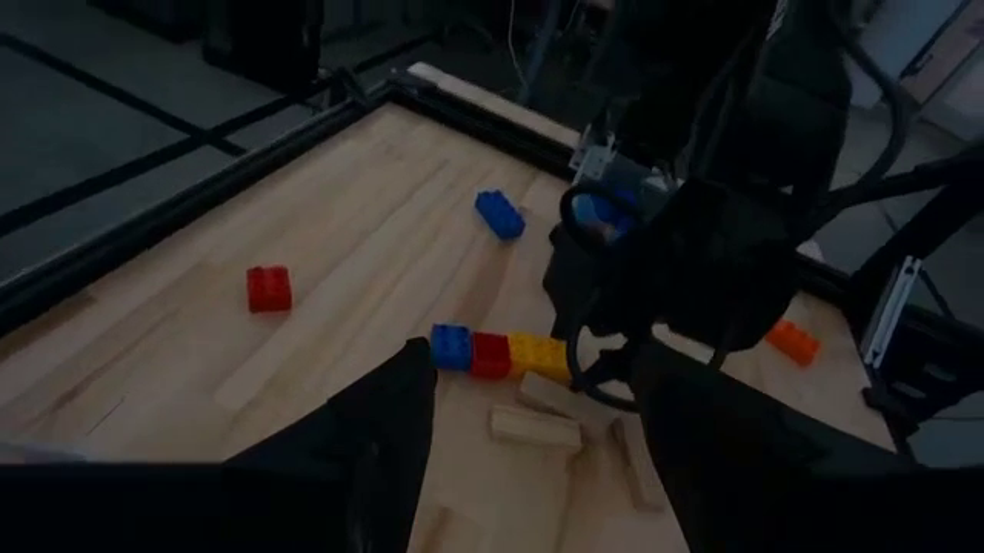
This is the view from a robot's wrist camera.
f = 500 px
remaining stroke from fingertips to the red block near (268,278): 27.9 centimetres
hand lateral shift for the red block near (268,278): 19.4 centimetres to the left
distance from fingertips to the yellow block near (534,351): 32.3 centimetres
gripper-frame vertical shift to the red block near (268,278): 8.0 centimetres down
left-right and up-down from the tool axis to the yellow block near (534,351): 2.2 centimetres to the right; 14.8 centimetres down
